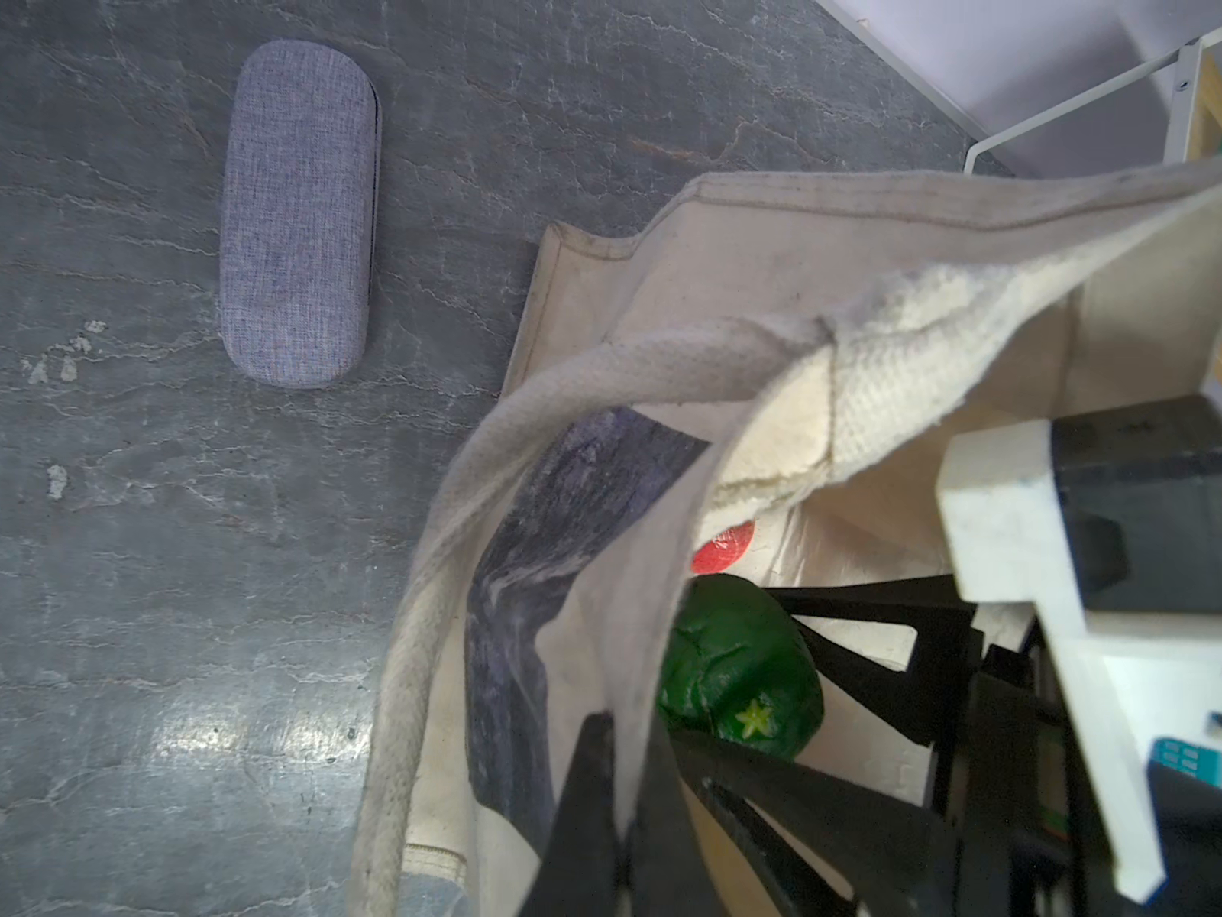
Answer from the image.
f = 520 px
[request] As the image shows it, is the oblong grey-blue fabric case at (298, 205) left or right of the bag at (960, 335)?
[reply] left
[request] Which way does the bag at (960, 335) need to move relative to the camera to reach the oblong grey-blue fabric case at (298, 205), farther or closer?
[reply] farther
